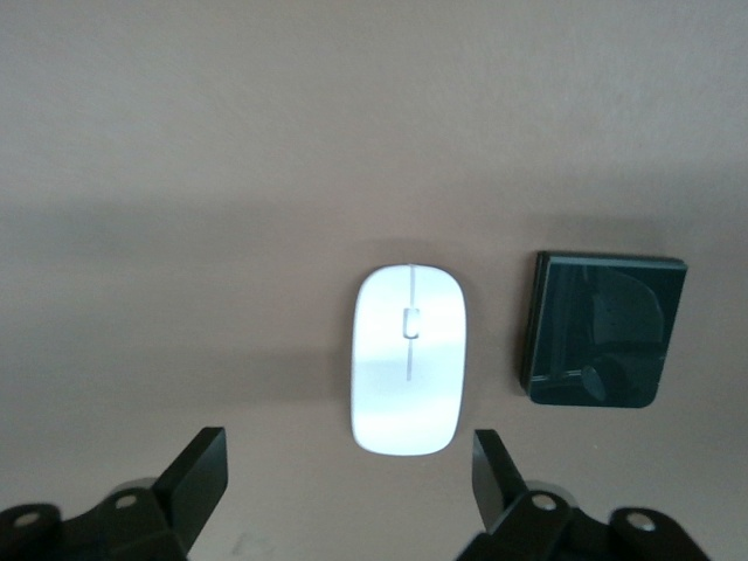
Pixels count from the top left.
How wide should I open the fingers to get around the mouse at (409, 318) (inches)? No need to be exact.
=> It's about 2 in across.
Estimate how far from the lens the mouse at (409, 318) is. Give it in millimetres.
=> About 222 mm from the camera.
